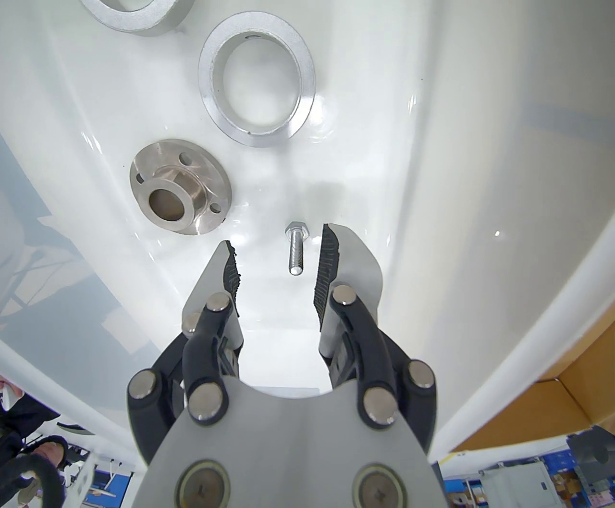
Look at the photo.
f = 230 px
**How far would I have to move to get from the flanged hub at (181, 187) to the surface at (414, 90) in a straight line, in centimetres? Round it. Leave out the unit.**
12

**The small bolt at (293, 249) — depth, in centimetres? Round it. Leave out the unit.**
13

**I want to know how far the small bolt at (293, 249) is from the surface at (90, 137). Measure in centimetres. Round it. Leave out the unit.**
13

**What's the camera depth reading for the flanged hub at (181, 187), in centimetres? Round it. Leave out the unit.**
11

